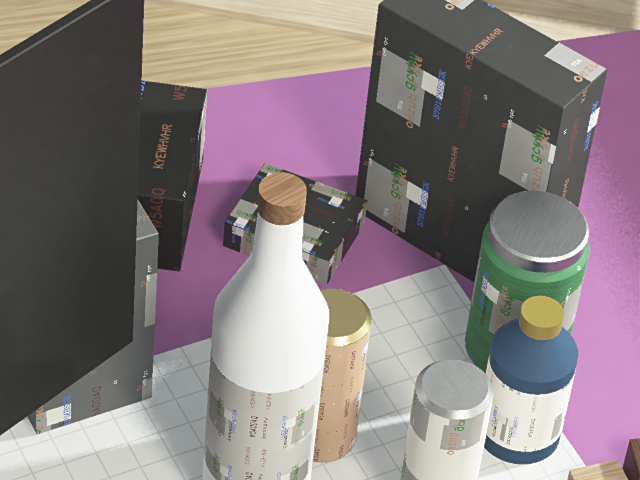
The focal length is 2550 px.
[request] 2.7 m: is the bottle at pixel (267, 351) farther than that from the camera? Return a boolean.
[reply] false
[request] I'd like the distance from the camera to the box at pixel (469, 122). [m] Leave out the unit.
[reply] 1.86
[request] Between the jar at pixel (526, 264) and the bottle at pixel (267, 351), what's the distance? [m] Leave out the unit.
[reply] 0.24
[request] Give me the range from the camera to the point at (460, 395). [m] Leave out the unit.
[reply] 1.71
[request] How far are the point at (162, 272) and the point at (470, 432) from each other? [m] Leave out the unit.
[reply] 0.34
